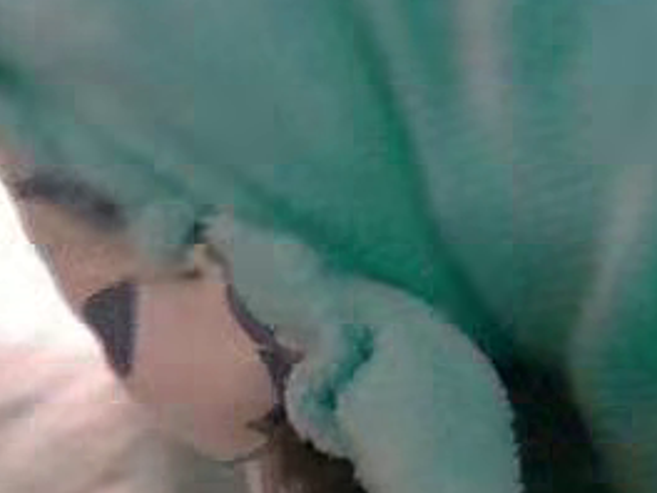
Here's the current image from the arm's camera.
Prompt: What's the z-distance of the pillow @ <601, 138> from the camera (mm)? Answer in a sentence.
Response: It's about 79 mm away.

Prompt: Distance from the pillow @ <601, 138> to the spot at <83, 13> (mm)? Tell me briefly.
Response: Around 50 mm.

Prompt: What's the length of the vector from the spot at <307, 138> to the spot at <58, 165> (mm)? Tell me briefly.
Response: Straight line: 33 mm.

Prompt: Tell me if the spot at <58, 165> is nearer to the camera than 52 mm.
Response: no

